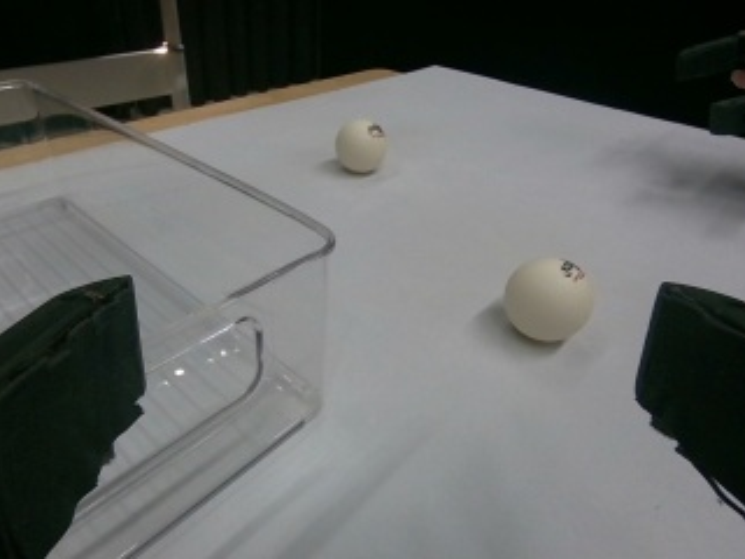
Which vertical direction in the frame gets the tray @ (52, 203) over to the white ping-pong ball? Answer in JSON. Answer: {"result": "down"}
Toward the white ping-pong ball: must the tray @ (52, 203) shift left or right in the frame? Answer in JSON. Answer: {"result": "right"}
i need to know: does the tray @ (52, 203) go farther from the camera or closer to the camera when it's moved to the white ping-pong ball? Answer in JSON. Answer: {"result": "closer"}
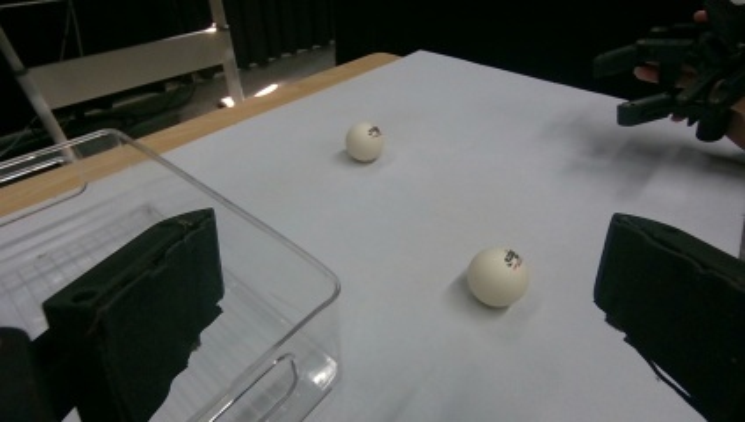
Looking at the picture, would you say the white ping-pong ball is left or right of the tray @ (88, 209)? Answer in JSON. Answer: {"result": "right"}
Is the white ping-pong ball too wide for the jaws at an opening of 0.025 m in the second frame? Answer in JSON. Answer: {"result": true}
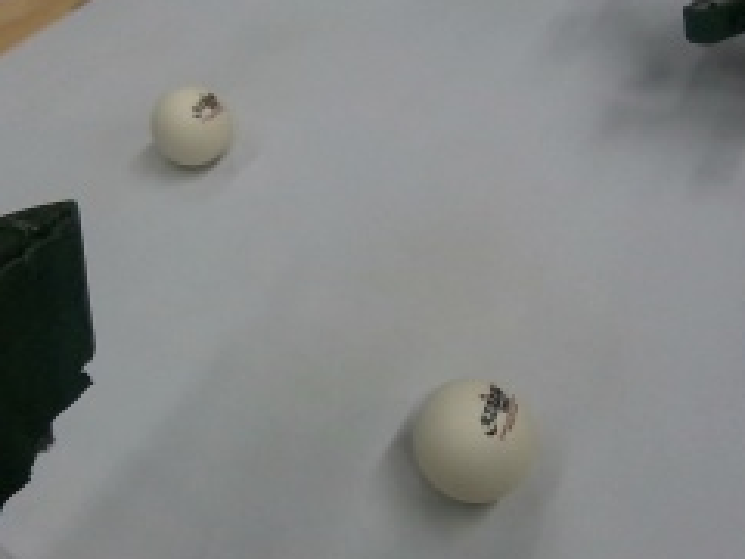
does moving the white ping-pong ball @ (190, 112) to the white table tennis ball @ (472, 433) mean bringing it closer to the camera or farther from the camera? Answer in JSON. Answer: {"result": "closer"}
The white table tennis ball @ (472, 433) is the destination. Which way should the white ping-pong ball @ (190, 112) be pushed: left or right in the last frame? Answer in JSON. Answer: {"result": "right"}
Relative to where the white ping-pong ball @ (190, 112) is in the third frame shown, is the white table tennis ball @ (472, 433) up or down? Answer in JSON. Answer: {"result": "down"}
